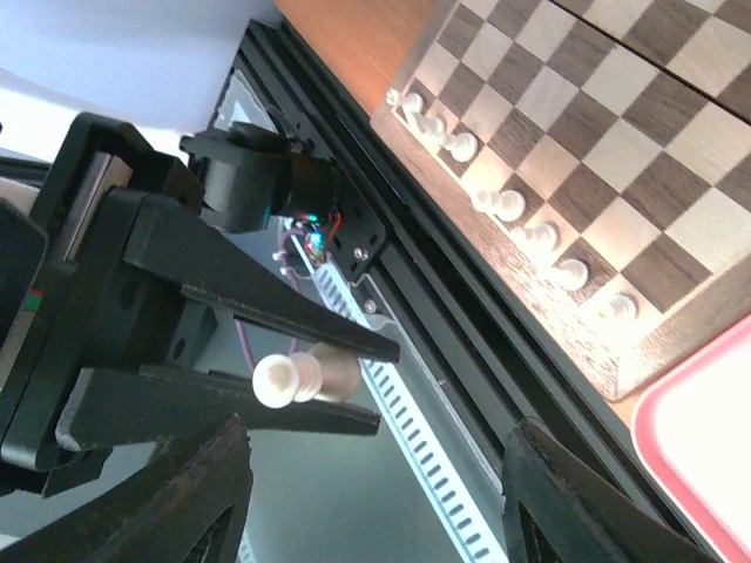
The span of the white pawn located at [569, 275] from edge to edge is two centimetres.
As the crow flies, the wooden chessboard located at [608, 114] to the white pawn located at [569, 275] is nine centimetres.
